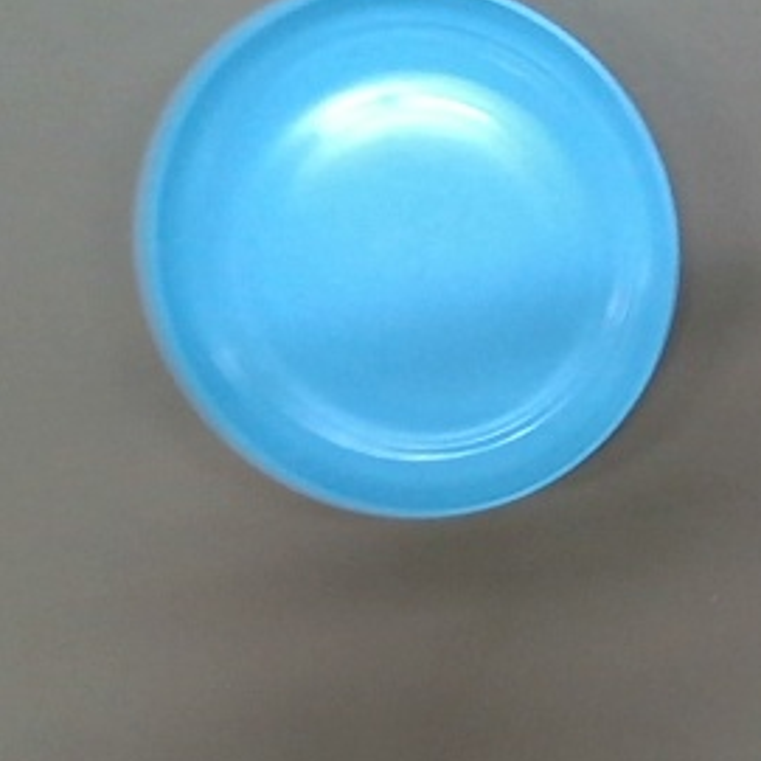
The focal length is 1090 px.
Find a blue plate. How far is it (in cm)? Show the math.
Pixel: (405, 214)
Endpoints: (136, 245), (675, 245)
Span in the image = 675 - 136 = 539 px
Physical span ≈ 19.7 cm
Distance = focal length · physical span / span in the image = 1090 · 19.7 / 539 = 39.8 cm
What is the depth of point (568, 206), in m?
0.41
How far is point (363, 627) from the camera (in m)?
0.48
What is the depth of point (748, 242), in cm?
42.4
